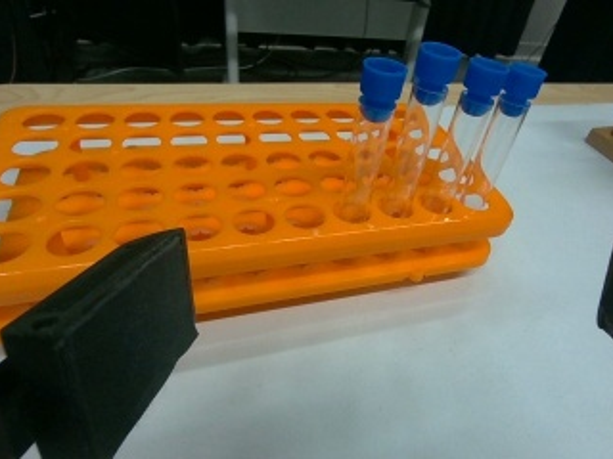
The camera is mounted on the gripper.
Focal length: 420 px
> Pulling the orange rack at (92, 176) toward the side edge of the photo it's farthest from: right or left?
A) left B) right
B
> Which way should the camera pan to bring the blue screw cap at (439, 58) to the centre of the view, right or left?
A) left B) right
B
